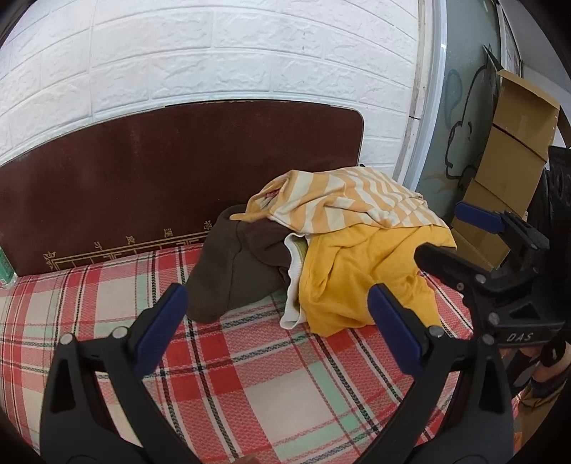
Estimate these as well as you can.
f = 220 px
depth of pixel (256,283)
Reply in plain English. In camera coordinates, pixel (256,283) has a depth of 0.258 meters.
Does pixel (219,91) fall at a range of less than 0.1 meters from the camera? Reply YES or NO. NO
